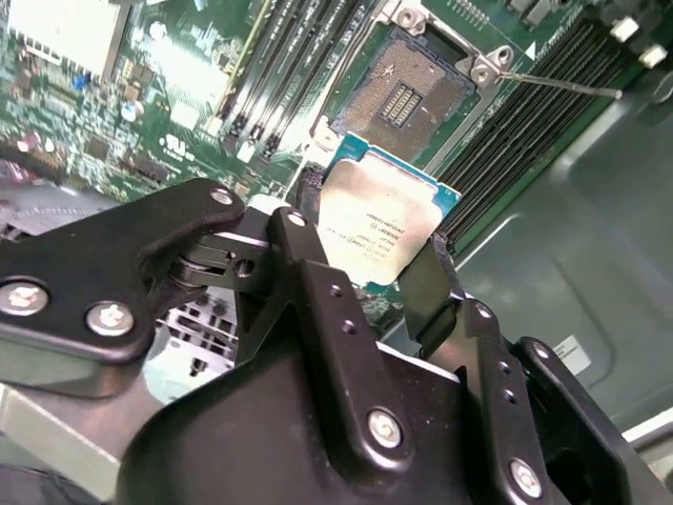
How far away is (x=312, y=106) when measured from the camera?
0.218 metres

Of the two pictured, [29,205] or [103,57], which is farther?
[29,205]

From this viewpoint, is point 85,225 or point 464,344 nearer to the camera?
point 85,225

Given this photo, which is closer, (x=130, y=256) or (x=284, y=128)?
(x=130, y=256)

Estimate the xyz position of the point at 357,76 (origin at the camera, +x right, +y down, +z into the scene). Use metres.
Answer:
(0.011, -0.088, 0.209)

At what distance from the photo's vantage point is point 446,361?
109mm

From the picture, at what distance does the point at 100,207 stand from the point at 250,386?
0.855ft

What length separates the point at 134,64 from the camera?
0.210m

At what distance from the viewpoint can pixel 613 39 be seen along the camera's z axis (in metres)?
0.194

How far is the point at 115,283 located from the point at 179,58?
18.0 centimetres

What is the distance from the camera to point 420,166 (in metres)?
0.237

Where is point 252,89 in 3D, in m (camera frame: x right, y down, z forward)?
(-0.042, -0.082, 0.213)

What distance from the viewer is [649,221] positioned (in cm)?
17.0

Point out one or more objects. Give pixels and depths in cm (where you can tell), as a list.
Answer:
- cpu [383, 223]: 14.7 cm
- thin metal lever [557, 84]

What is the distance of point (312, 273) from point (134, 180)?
0.205 meters

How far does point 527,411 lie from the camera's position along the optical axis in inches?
3.30

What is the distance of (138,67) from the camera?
0.211 meters

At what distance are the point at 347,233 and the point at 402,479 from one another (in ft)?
0.312
